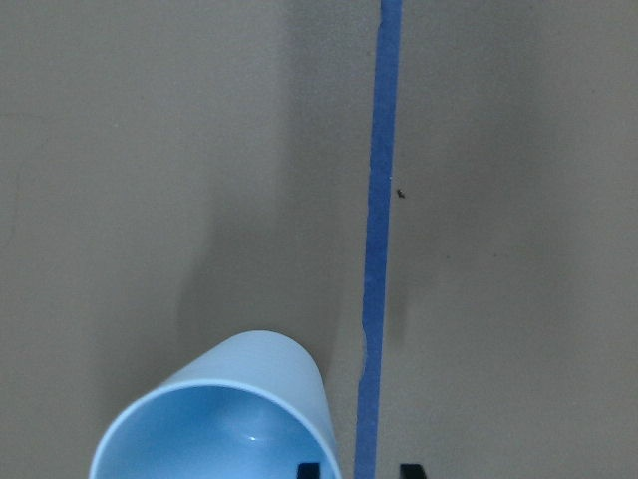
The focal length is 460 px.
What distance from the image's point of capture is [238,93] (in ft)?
0.68

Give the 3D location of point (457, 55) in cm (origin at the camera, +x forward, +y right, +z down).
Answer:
(20.2, 6.1, -8.0)

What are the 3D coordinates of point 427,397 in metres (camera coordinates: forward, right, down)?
(0.218, 0.051, 0.076)

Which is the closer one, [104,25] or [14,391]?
[104,25]

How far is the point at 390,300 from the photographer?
0.21 meters

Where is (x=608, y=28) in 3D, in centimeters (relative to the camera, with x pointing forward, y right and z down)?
(19.8, 12.5, -9.1)

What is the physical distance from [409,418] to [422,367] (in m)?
0.03

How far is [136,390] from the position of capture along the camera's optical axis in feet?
0.73

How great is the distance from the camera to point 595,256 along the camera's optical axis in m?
0.21

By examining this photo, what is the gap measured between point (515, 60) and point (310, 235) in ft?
0.39

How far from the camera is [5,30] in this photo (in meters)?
0.21

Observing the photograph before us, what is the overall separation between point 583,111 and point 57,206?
0.24m

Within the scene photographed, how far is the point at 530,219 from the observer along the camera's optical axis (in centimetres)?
20.8

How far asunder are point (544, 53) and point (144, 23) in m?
0.18

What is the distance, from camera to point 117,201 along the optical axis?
0.21 m

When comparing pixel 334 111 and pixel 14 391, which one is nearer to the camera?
pixel 334 111

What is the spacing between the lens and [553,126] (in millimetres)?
203

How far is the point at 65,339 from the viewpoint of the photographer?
0.22m

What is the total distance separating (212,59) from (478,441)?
0.710 ft

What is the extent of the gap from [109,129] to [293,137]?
85 millimetres
